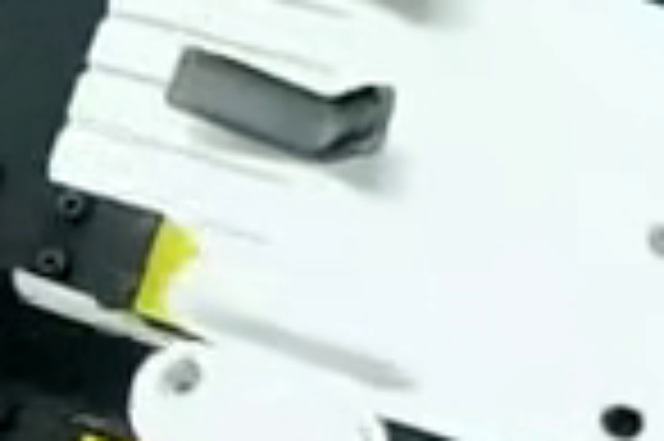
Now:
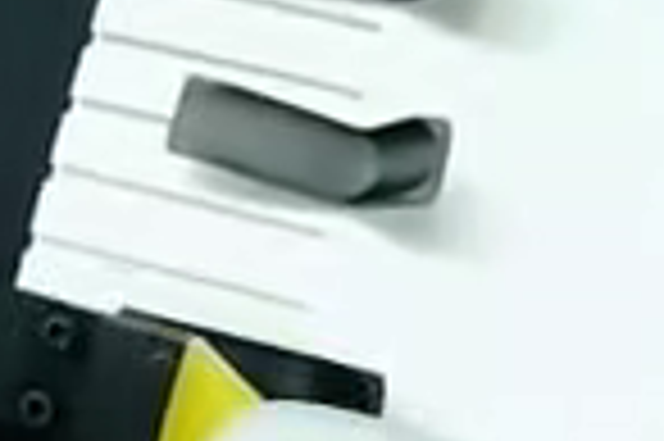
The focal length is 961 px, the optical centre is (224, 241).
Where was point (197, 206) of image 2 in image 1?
[185, 155]
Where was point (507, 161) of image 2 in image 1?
[445, 125]
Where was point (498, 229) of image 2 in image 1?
[431, 179]
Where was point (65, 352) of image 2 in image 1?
[76, 220]
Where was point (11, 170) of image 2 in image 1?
[36, 112]
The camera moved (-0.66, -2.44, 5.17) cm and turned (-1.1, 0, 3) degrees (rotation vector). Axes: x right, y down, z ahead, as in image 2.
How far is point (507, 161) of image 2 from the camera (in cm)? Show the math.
In image 1: (445, 125)
Lens distortion: too large to triangulate
Depth ≈ 25.0 cm
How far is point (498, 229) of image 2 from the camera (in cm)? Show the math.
In image 1: (431, 179)
Lens distortion: too large to triangulate
Depth ≈ 24.8 cm
